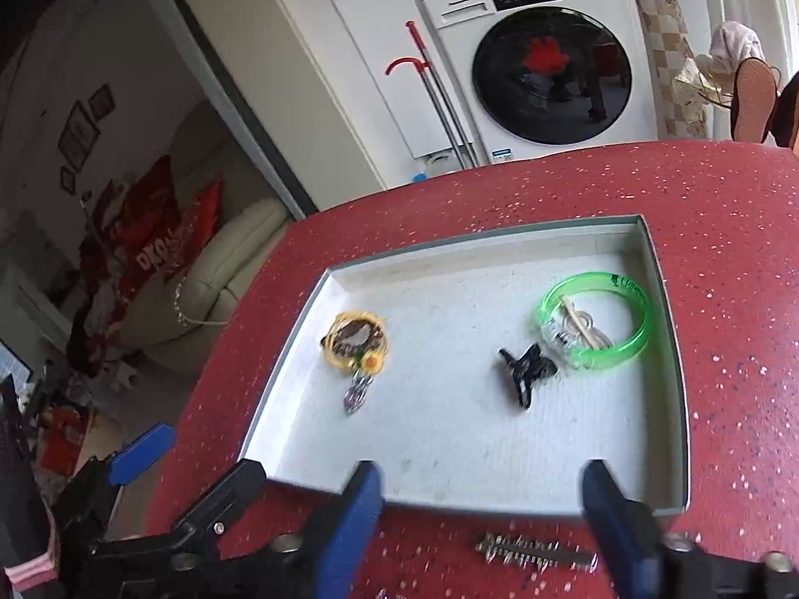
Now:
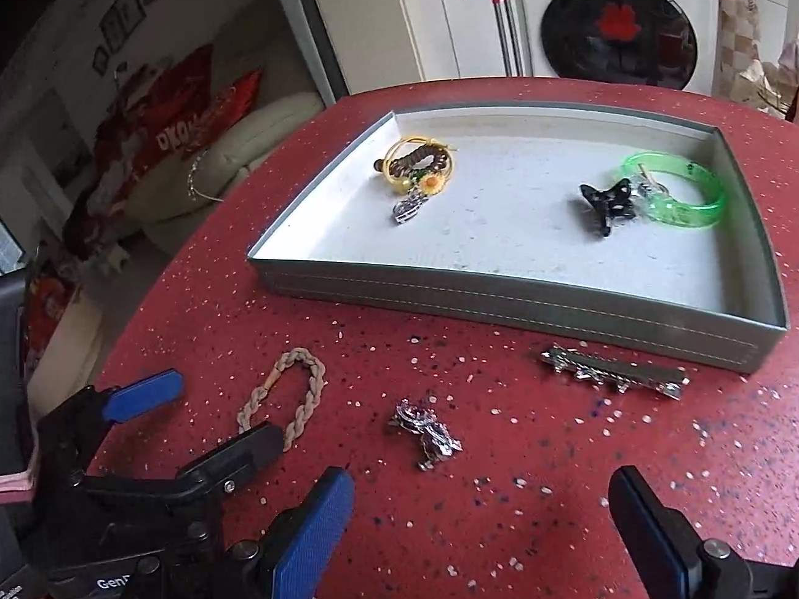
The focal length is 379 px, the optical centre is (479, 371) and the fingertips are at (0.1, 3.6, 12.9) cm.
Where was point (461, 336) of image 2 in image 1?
[416, 529]
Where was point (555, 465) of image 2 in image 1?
out of view
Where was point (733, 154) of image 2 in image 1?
[655, 250]
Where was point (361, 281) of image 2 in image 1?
[329, 491]
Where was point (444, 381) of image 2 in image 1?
[408, 569]
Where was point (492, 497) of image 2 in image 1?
out of view
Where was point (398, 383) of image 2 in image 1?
[373, 572]
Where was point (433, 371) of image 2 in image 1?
[399, 561]
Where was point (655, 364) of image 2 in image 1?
[572, 540]
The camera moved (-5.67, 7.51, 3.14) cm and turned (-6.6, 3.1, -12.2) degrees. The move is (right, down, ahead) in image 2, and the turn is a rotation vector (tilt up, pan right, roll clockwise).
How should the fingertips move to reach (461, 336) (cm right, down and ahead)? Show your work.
Match in image 1: (416, 529)
Lens distortion: too large to triangulate
Depth by eye ≈ 18.3 cm
Right of the camera = (x - centre x) * depth / focal length = (461 - 479) * 18.3 / 379 = -0.9 cm
Down from the camera = (y - centre y) * depth / focal length = (336 - 371) * 18.3 / 379 = -1.7 cm
From the fingertips = (right, down, depth) - fingertips = (-0.9, -1.7, 18.3) - (0.1, 3.6, 12.9) = (-1.0, -5.3, 5.4) cm
Between the fingers? no
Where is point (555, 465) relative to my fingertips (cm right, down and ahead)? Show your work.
Match in image 1: out of view, so can't triangulate
Depth by eye ≈ 14.4 cm
Right of the camera ≈ 3.0 cm
Down from the camera ≈ 3.7 cm
From the fingertips = (right, down, depth) - fingertips = (3.0, 3.7, 14.4) - (0.1, 3.6, 12.9) = (2.9, 0.1, 1.5) cm
Between the fingers? maybe
